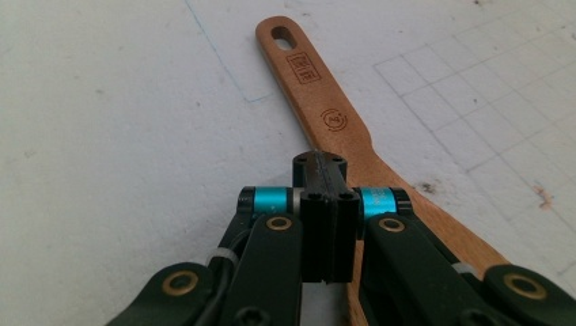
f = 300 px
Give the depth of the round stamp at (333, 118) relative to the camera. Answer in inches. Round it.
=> 5 inches
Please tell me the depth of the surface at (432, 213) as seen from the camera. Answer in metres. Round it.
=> 0.10 metres
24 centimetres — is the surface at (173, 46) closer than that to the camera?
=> yes
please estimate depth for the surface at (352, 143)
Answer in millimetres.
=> 110 millimetres
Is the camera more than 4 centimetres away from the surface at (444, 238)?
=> yes
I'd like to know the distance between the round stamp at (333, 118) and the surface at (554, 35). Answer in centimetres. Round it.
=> 16 centimetres
